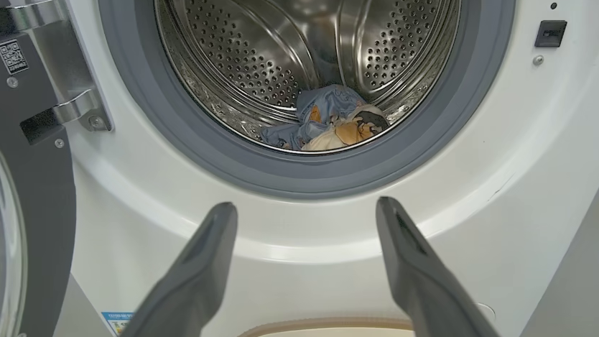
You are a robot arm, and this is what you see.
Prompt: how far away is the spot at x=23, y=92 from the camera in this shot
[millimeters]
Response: approximately 250 mm

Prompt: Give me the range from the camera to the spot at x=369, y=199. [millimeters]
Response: approximately 380 mm

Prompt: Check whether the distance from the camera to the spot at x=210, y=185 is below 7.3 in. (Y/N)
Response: N

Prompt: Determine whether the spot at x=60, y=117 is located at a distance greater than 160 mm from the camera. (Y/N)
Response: Y

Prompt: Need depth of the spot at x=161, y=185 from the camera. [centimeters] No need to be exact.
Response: approximately 37 cm

